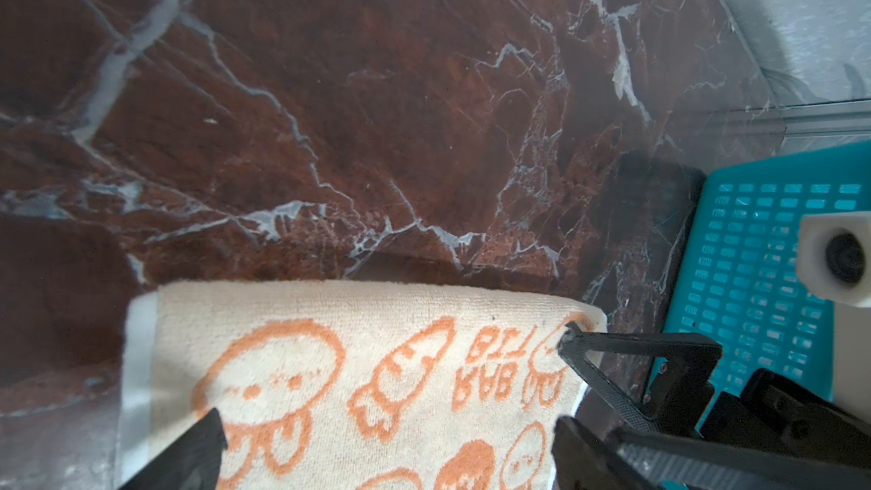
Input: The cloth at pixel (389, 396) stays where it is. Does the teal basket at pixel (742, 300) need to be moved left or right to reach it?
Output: left
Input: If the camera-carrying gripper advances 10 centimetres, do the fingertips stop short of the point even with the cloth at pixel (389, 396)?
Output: no
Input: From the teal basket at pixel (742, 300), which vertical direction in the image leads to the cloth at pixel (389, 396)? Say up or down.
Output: down
